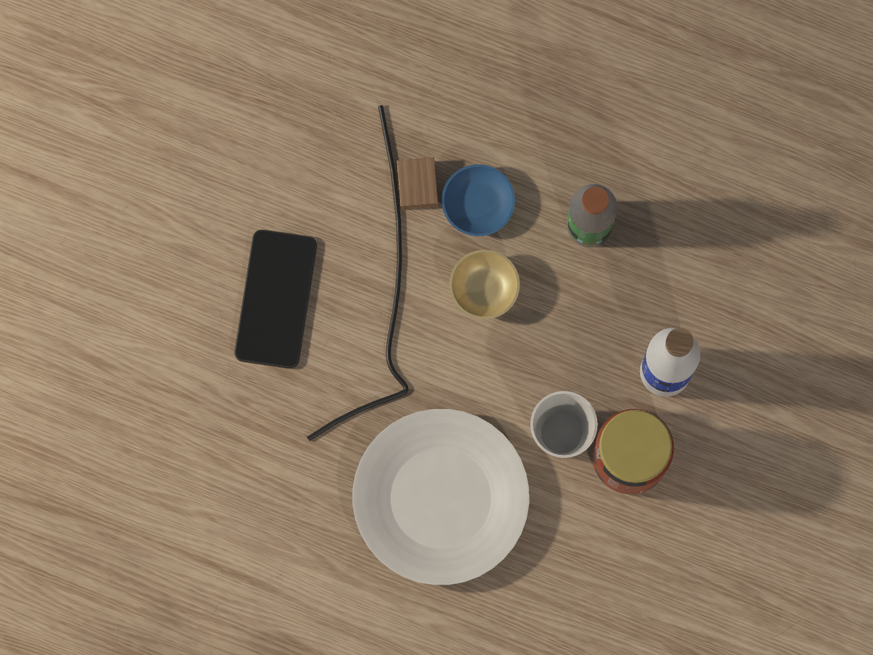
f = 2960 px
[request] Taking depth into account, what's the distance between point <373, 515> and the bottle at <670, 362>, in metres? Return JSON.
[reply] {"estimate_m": 0.40}
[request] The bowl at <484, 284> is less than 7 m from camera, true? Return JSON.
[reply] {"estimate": true}
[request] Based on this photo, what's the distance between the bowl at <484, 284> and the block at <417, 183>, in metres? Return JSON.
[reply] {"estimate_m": 0.14}
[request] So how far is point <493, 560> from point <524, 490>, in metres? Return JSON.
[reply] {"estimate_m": 0.09}
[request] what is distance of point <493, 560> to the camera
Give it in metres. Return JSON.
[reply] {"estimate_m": 3.43}
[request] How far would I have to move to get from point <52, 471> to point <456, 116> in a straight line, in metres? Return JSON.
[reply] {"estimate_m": 0.64}
